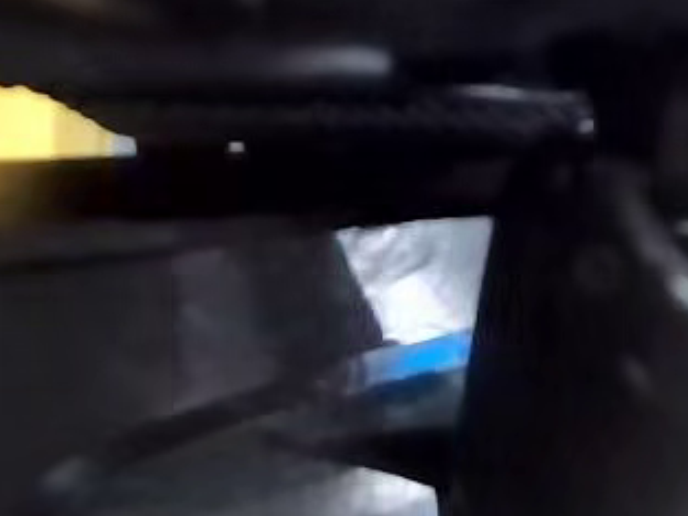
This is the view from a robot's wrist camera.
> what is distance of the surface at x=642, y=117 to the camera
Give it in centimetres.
Maybe 5.3 centimetres.
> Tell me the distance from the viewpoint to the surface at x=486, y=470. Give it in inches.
Estimated at 2.8 inches.
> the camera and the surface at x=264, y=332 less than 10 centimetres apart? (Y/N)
Y
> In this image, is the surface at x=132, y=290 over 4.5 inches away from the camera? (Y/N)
N
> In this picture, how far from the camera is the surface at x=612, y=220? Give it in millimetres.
About 52 millimetres.
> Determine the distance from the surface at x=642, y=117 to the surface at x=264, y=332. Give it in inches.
Close to 2.0 inches.
